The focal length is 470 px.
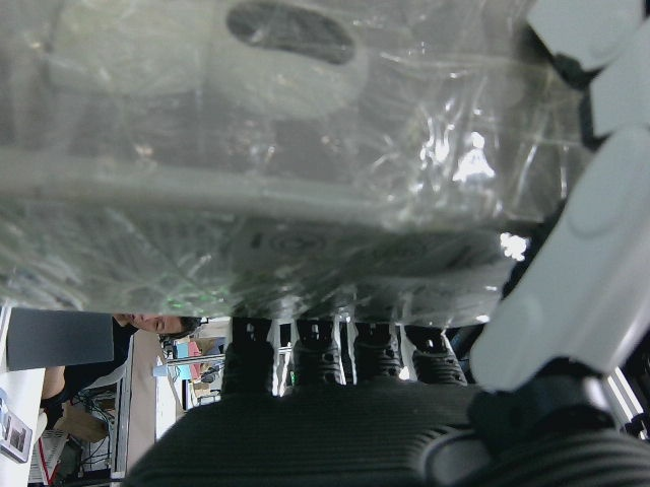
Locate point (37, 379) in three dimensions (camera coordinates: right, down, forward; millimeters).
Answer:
(-699, 322, 1134)

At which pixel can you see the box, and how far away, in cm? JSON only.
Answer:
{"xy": [254, 152], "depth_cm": 9.6}

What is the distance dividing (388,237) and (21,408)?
1213mm

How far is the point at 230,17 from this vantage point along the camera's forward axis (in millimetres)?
102

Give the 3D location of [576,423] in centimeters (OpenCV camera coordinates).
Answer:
(4.2, 3.0, 7.9)

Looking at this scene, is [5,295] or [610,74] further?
[5,295]

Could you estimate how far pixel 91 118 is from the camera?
93 mm

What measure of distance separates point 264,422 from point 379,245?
50 mm

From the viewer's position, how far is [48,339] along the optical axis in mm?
1028

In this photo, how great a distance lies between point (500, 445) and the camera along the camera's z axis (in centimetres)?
8.7

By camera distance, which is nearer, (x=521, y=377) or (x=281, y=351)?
(x=521, y=377)

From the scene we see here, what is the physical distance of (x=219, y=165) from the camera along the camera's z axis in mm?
94

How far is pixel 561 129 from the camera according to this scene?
0.338 feet

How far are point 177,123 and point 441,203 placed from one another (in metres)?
0.057

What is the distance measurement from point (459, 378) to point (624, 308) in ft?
0.329

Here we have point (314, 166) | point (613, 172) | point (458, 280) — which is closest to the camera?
point (613, 172)

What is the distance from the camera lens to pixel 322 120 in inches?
3.99

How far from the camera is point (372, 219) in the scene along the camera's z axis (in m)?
0.097
